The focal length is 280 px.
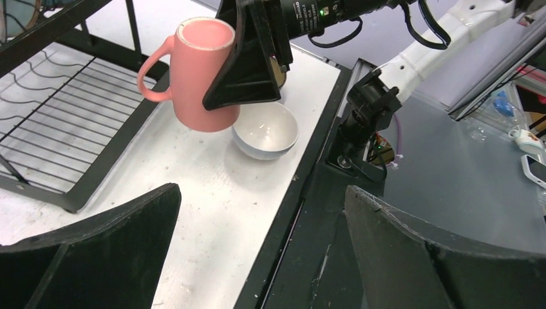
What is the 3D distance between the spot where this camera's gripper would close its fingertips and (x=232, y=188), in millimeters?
321

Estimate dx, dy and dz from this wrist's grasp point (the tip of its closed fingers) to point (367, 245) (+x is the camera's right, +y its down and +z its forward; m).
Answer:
(0.044, 0.019, -0.036)

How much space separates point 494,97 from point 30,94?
3.949 ft

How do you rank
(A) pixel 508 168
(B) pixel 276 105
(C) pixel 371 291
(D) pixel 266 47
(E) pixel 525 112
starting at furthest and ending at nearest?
(E) pixel 525 112 > (A) pixel 508 168 > (B) pixel 276 105 > (D) pixel 266 47 > (C) pixel 371 291

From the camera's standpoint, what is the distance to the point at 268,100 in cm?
28.1

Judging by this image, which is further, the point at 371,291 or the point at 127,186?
the point at 127,186

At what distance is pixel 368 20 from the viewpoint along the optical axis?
0.705 meters

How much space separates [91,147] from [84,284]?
444 mm

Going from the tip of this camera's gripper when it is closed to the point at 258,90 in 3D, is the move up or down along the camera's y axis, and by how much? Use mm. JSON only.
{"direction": "up", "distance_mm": 83}

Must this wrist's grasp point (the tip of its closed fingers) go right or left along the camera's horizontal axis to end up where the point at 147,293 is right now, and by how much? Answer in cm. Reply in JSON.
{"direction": "left", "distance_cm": 4.5}

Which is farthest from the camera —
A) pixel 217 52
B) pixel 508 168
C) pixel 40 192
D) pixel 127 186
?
pixel 508 168

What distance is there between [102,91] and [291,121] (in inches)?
14.03

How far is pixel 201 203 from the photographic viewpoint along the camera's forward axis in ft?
1.431

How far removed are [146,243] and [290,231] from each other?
357 mm

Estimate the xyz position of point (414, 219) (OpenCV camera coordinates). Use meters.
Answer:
(0.050, 0.021, 0.096)

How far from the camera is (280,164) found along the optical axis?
517 mm

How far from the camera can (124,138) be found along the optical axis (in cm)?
42.3

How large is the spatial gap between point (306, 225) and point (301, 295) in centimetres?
10.7

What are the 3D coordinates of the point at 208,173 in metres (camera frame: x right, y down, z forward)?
(-0.105, 0.026, 0.469)

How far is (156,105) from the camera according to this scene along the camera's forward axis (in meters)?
0.497

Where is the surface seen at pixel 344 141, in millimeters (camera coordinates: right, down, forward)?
(153, -35, 580)

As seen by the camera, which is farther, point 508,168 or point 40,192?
point 508,168

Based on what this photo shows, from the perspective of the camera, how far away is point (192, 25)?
0.274 m

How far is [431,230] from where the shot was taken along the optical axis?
84mm

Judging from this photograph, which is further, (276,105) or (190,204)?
(276,105)

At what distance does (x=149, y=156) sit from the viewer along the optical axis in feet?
1.508

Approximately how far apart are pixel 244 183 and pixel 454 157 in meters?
0.512
